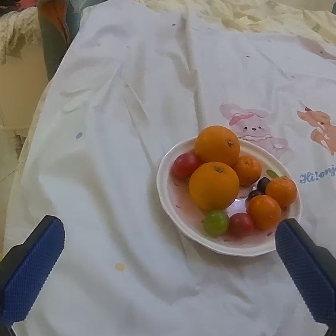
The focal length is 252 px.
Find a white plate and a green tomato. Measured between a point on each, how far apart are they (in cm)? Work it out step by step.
White plate: at (167, 196), depth ≈ 29.1 cm
Green tomato: at (216, 222), depth ≈ 26.9 cm
Difference across the image ≈ 6.0 cm
Depth difference = 29.1 - 26.9 = 2.2 cm
Distance = sqrt(difference across the image^2 + depth difference^2) = sqrt(6.0^2 + 2.2^2) = 6.4 cm
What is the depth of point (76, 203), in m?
0.264
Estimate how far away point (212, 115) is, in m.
0.437
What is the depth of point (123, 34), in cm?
57.6
